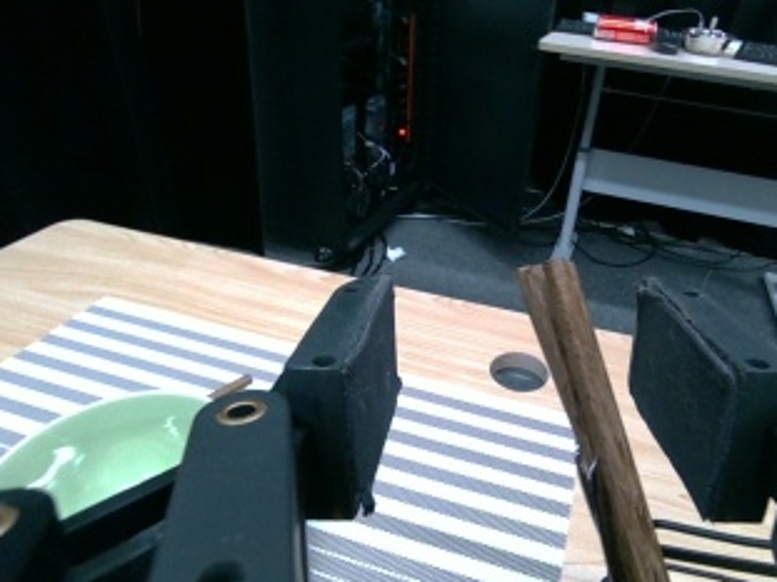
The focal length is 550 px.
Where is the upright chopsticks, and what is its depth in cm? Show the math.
Position in the image: (585, 413)
Edge pixels: (575, 439), (623, 425)
Apparent span = √((623 − 575)² + (439 − 425)²) = 50 px
Physical span ≈ 1.7 cm
Distance from the camera = focal length × physical span / apparent span = 550 × 1.7 / 50 = 18.7 cm
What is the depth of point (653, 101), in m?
1.763
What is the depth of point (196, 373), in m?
0.430
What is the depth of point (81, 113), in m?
1.226
